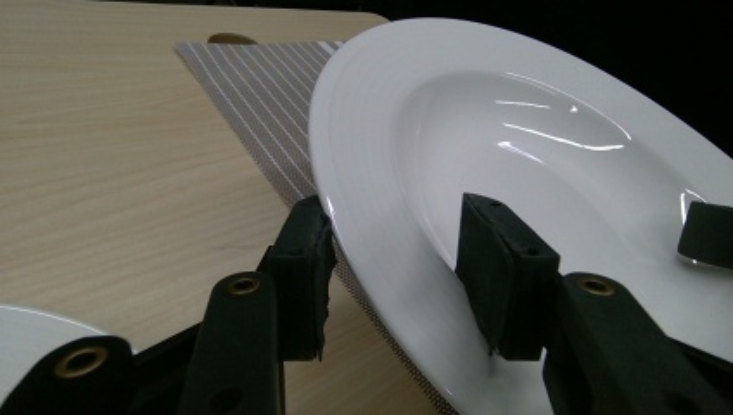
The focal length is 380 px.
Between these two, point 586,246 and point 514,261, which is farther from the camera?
point 586,246

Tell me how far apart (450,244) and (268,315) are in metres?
0.091

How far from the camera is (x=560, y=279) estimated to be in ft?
0.230

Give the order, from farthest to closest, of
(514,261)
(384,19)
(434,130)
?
(384,19) → (434,130) → (514,261)

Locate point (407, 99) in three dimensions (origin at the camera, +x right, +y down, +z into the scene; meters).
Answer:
(0.016, -0.042, 0.145)

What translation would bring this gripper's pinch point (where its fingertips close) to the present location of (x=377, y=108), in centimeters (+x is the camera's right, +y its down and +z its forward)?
(-0.6, -4.2, 1.7)

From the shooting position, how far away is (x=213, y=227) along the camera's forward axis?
0.722 feet

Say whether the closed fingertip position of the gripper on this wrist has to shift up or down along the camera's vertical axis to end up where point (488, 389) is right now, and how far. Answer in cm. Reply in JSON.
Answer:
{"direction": "down", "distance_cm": 3.0}

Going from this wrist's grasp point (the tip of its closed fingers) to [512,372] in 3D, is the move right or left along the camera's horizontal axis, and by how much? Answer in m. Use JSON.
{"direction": "right", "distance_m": 0.022}

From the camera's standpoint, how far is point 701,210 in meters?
0.145

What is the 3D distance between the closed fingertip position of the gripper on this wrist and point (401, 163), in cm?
2.9

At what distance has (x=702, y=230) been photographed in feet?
0.475

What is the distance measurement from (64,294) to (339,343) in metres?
0.131

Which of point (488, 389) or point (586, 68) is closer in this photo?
point (488, 389)

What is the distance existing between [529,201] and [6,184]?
269 millimetres

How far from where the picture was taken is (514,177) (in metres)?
0.175

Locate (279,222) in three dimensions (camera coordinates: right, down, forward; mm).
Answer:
(-55, 9, 237)

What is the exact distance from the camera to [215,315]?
62 mm

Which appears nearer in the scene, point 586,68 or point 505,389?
point 505,389

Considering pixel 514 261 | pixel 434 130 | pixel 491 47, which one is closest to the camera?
pixel 514 261

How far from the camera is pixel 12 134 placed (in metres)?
0.222

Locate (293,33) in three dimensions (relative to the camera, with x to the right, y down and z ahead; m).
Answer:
(-0.082, -0.194, 0.416)

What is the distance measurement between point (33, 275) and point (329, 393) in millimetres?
149

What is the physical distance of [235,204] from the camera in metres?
0.236

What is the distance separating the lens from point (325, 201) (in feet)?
0.308

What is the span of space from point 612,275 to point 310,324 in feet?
0.486
